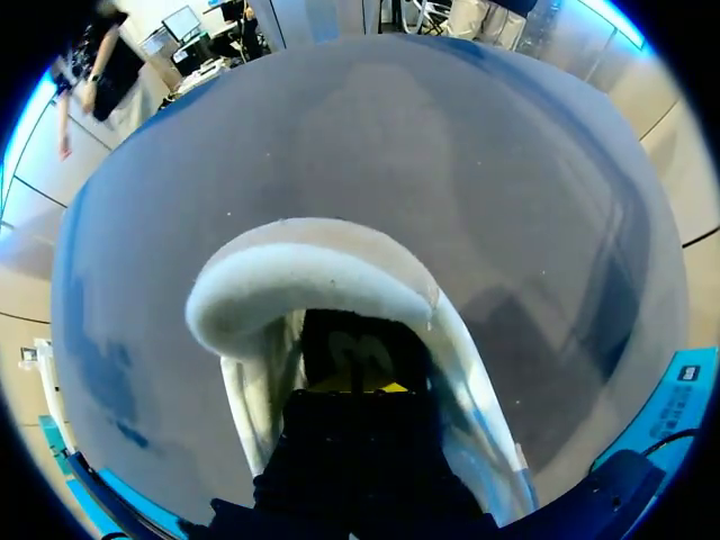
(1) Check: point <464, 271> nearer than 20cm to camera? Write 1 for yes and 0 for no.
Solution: 1
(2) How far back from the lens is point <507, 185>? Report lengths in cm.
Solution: 15.9
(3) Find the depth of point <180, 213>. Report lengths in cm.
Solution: 17.6
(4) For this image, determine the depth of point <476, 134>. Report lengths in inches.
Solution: 6.7
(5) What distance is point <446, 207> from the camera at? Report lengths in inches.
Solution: 6.2
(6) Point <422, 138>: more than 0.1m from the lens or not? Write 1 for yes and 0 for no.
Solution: 1
